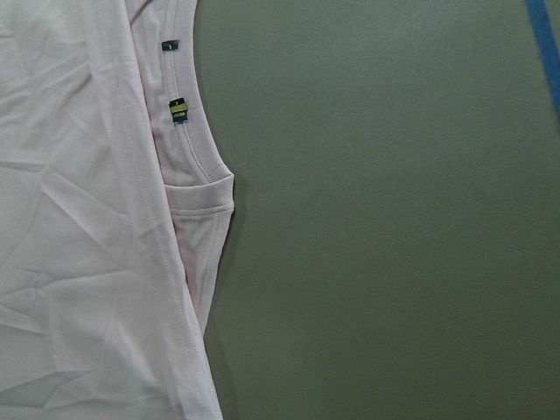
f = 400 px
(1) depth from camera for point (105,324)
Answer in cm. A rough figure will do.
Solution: About 29 centimeters.
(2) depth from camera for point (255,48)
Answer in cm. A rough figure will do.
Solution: About 28 centimeters.
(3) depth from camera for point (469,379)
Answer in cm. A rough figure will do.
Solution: About 24 centimeters.
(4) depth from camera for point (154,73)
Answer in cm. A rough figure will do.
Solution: About 30 centimeters.
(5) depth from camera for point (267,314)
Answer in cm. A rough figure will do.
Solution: About 27 centimeters.
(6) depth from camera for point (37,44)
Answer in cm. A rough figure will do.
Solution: About 33 centimeters.
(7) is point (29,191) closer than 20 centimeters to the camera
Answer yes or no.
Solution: No.
